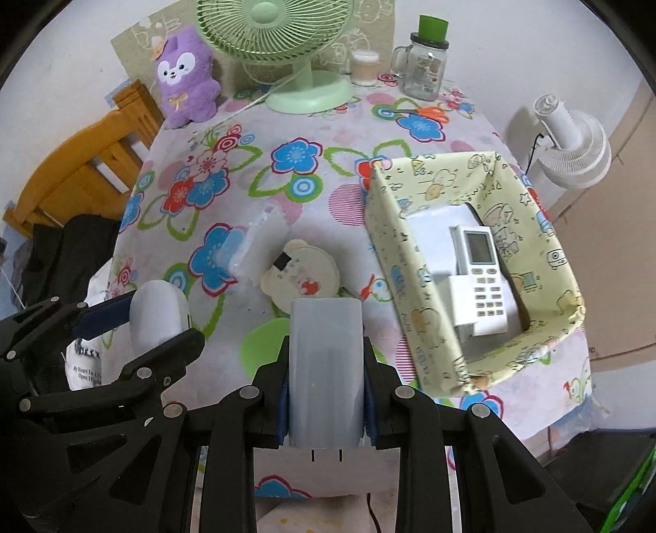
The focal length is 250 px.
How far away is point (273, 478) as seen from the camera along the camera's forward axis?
198 mm

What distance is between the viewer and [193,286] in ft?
0.901

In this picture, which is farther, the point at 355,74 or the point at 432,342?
the point at 355,74

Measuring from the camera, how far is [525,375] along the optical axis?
21.2cm

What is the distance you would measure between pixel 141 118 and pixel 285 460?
70.1cm

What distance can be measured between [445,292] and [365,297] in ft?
0.269

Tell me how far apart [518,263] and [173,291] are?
306 mm

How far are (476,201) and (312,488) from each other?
0.370m

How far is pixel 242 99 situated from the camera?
16.39 inches

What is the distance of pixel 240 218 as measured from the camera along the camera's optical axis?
303 millimetres

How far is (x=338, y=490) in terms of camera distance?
0.190 meters

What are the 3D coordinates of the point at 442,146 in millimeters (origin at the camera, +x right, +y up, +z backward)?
(185, 213, -330)

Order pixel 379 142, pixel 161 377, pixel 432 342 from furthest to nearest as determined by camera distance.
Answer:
pixel 379 142 > pixel 432 342 > pixel 161 377

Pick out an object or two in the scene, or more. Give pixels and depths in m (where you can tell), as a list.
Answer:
- pale grey flat box (326, 377): 0.082 m
- yellow fabric bin (393, 254): 0.203 m
- cream bear-shaped disc (303, 279): 0.254 m
- green disc (262, 348): 0.239 m
- white remote (484, 279): 0.224 m
- clear plastic case (258, 246)

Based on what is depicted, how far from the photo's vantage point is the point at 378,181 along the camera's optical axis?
0.629ft

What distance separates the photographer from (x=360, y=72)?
37.9 cm

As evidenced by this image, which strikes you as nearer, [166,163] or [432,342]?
[432,342]

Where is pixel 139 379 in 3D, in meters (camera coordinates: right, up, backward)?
(-0.074, -0.039, -0.074)
